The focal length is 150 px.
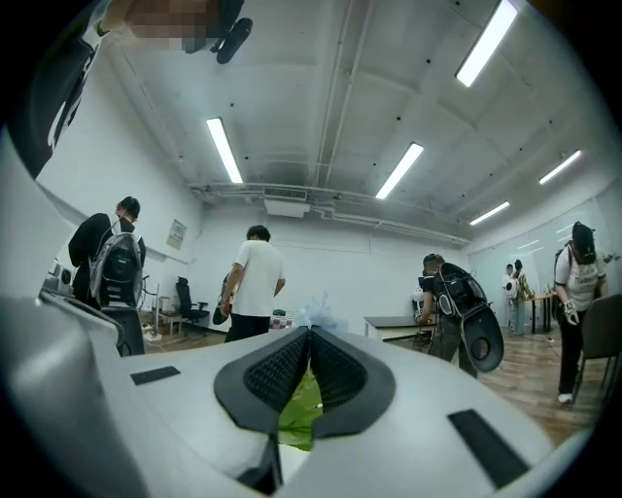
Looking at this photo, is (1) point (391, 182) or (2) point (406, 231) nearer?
(1) point (391, 182)

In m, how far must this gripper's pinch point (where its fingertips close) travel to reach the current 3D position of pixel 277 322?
1.540

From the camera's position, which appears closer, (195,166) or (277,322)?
(277,322)

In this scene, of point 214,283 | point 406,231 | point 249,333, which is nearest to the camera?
point 249,333

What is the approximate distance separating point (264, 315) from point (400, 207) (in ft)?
13.790

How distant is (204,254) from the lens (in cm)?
302.0

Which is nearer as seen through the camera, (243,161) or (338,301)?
(243,161)

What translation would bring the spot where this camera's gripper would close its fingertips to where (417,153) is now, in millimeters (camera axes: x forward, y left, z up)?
(1317, -1350, 1331)

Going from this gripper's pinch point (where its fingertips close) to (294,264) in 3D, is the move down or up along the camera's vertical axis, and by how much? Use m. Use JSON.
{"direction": "down", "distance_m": 0.187}

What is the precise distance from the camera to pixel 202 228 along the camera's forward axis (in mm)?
3156

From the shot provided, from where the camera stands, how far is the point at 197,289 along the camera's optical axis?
280.6 cm

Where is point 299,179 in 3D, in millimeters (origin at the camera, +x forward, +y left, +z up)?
(2968, 265, 1592)

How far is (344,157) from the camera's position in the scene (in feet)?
8.269

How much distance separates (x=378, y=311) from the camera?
10.277 ft

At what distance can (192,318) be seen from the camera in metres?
2.283

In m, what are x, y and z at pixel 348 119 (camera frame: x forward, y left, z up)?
(1.796, -0.568, 2.101)

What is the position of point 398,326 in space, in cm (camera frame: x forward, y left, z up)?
(136.4, -94.0, -79.1)

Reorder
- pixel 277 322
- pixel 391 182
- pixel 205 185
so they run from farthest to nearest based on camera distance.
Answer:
1. pixel 205 185
2. pixel 391 182
3. pixel 277 322

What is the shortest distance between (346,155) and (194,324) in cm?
474.2

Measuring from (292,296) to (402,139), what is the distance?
12.208ft

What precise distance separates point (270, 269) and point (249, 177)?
8.459 ft

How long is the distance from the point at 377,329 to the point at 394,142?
297.4 centimetres

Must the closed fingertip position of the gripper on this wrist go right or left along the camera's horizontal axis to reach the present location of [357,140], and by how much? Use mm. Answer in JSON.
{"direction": "right", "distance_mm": 795}

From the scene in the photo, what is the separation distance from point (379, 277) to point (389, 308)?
79.1 centimetres

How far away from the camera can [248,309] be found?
3.724 feet

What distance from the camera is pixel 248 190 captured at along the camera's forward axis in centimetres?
292.2

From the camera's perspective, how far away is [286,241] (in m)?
3.326
